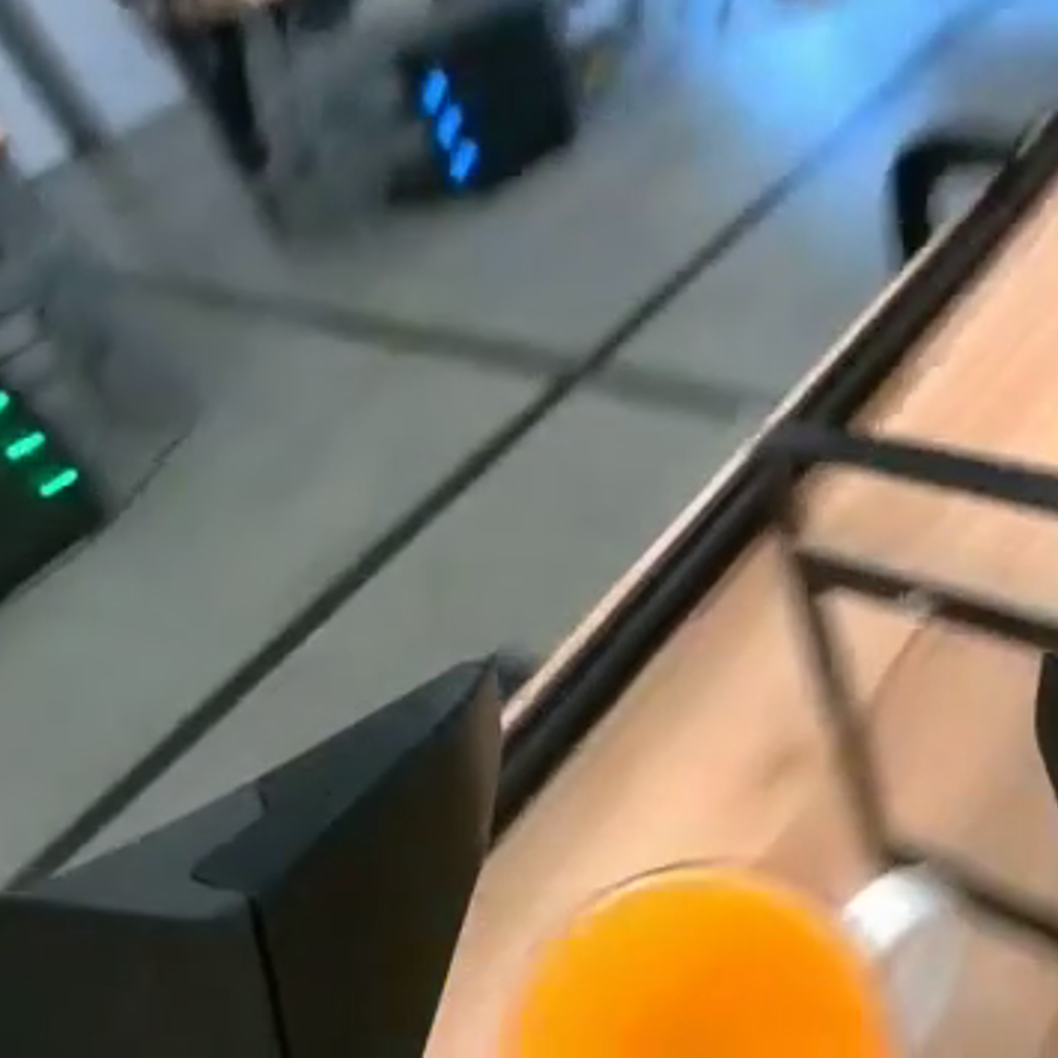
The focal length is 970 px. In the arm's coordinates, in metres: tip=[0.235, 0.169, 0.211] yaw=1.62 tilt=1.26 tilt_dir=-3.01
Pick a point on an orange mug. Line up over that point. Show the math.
Orange mug: pixel (710, 955)
Spot straight below the gripper: (865, 1014)
Gap right in the image: about -0.036 m
Gap up in the image: about 0.037 m
Image right, in the arm's axes = (cos(yaw), sin(yaw)) = (cos(1.62), sin(1.62)) = (-0.049, 0.999)
Image up, in the arm's axes = (-sin(yaw), cos(yaw)) = (-0.999, -0.049)
Move = gap right * image right + gap up * image up = -0.036 * (-0.049, 0.999) + 0.037 * (-0.999, -0.049) = (-0.035, -0.038) m
Goal = tip + move = (0.235, 0.169) + (-0.035, -0.038) = (0.200, 0.131) m
Distance to move = sqrt((-0.035)^2 + (-0.038)^2) = 0.052 m
Already lined up (within 0.02 m)? 0.052 >= 0.02, so no
